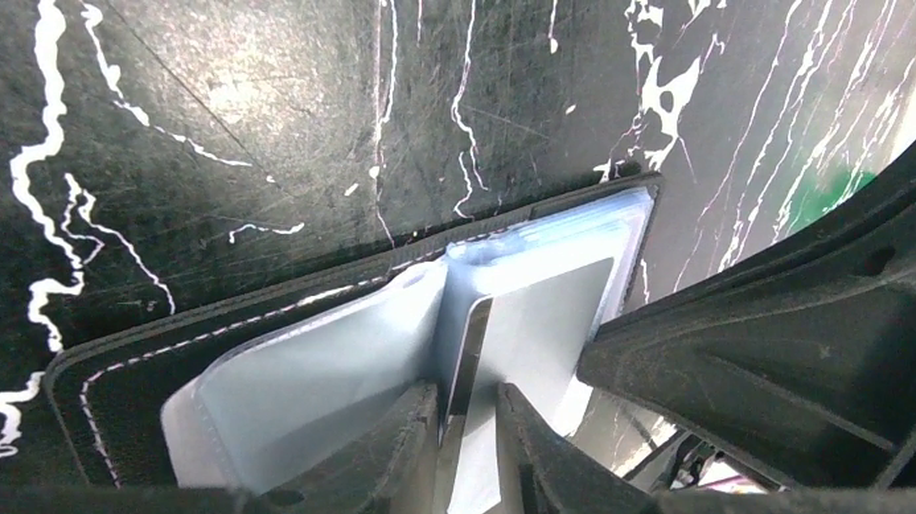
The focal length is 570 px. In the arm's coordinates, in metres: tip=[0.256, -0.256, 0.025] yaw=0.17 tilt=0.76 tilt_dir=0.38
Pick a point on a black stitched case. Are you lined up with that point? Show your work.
Black stitched case: at (111, 379)
Where the gripper would land, going straight down: (464, 390)
Gap right in the picture ≈ -0.067 m
Gap up in the picture ≈ 0.047 m
Picture right, in the arm's axes = (cos(yaw), sin(yaw)) = (cos(0.17), sin(0.17)) = (0.986, 0.169)
Picture up, in the arm's axes = (-sin(yaw), cos(yaw)) = (-0.169, 0.986)
Move = gap right × picture right + gap up × picture up = -0.067 × (0.986, 0.169) + 0.047 × (-0.169, 0.986) = (-0.074, 0.035) m
Goal = tip + move = (0.256, -0.256) + (-0.074, 0.035) = (0.182, -0.221) m
Length of the move = √((-0.074)² + 0.035²) = 0.082 m
Lined up (within 0.02 m)? 0.082 ≥ 0.02, so no
